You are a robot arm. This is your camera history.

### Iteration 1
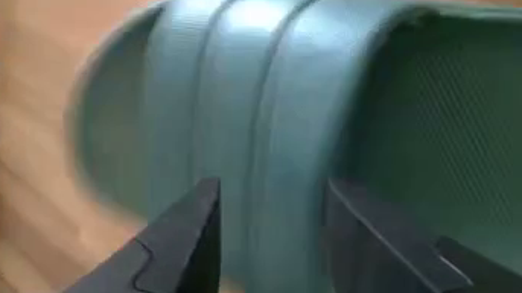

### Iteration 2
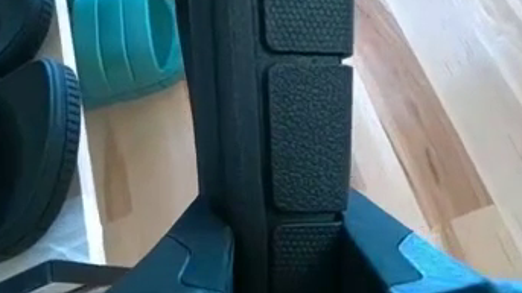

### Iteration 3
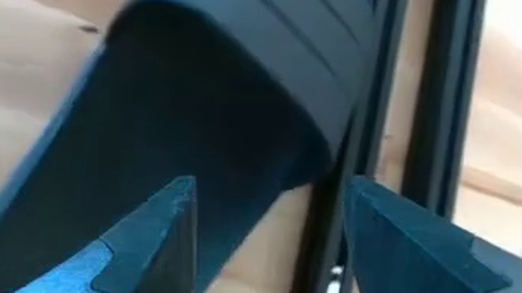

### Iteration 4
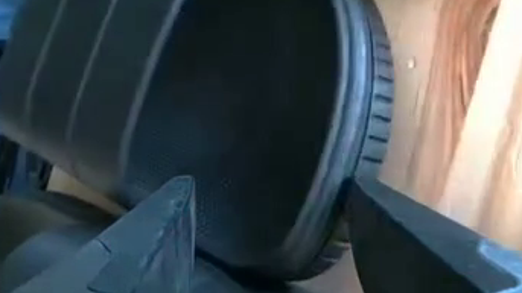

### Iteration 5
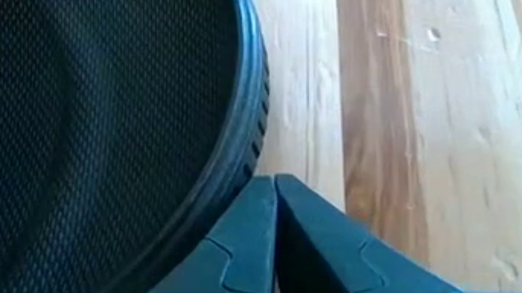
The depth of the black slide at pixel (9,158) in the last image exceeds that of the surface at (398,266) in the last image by 33mm.
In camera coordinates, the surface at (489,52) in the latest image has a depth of 125mm.
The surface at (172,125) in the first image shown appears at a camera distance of 153mm.
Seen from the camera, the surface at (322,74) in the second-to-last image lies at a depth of 116mm.
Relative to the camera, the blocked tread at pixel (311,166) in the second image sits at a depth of 81mm.
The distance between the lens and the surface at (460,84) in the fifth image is 122mm.
